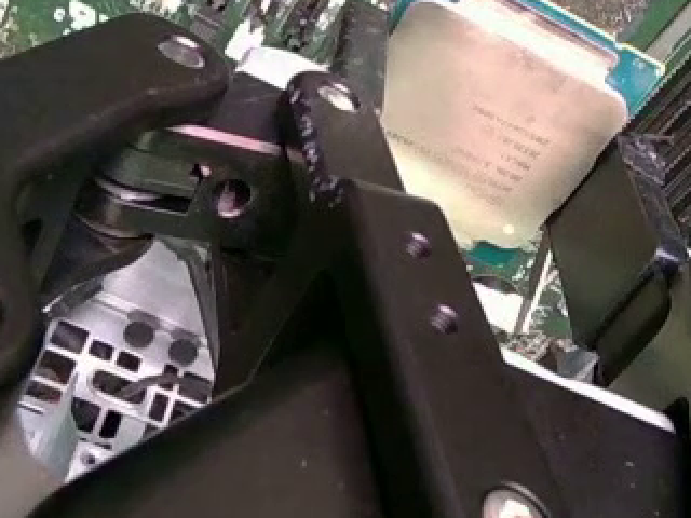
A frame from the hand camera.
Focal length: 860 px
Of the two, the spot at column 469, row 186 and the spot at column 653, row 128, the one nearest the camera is the spot at column 469, row 186.
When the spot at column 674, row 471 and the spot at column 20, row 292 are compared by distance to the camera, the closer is the spot at column 20, row 292.
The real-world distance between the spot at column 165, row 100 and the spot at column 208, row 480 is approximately 1.8 inches.
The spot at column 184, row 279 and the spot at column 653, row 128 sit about 6.4 inches from each other.
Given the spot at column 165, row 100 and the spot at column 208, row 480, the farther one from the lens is the spot at column 165, row 100.
